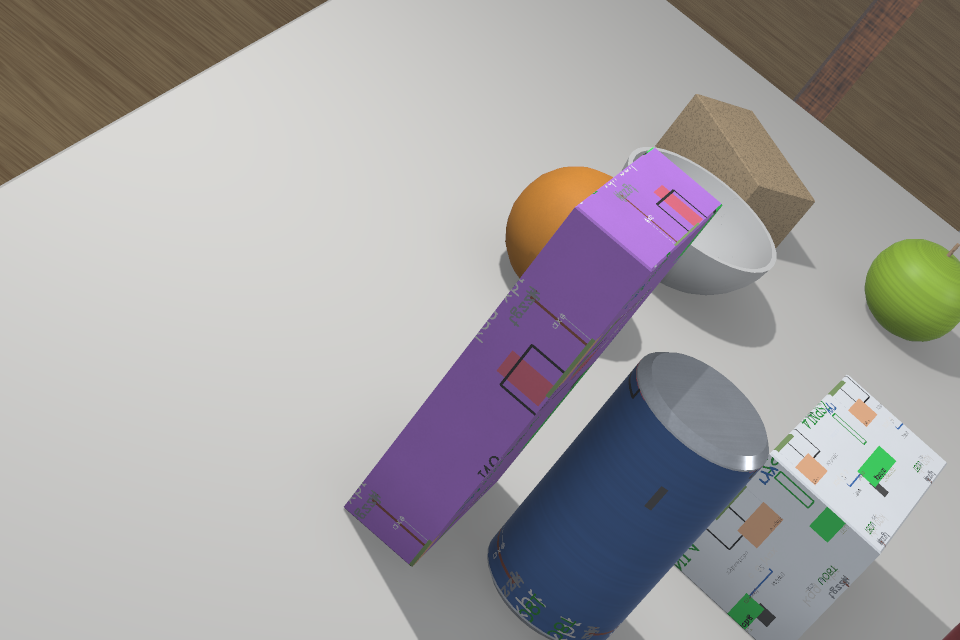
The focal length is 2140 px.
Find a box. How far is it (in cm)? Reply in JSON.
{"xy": [741, 160], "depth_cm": 130.2}
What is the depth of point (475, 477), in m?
0.866
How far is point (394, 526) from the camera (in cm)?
88.8
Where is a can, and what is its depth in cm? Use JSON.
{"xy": [627, 498], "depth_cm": 86.5}
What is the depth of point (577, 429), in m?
1.050
